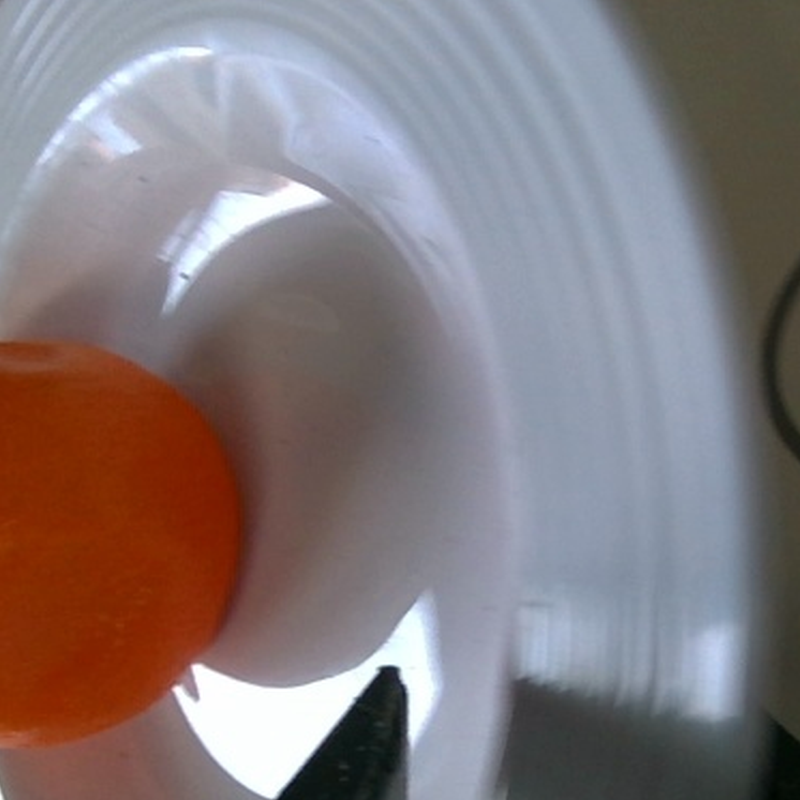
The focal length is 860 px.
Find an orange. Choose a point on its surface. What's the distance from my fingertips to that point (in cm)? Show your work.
Where the fingertips would meet: pixel (544, 693), depth ≈ 10.0 cm
Orange: pixel (39, 502), depth ≈ 13.0 cm
Ahead = object depth − fingertip depth = 13.0 − 10.0 = 3.0 cm
Right of the fingertips ≈ -7.5 cm
Down from the fingertips ≈ -2.2 cm
Straight-line distance = √(ahead² + right² + down²) = √(3.0² + (-7.5)² + (-2.2)²) = 8.4 cm
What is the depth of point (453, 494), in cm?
12.9
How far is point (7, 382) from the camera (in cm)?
13.7
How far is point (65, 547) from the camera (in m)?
0.131
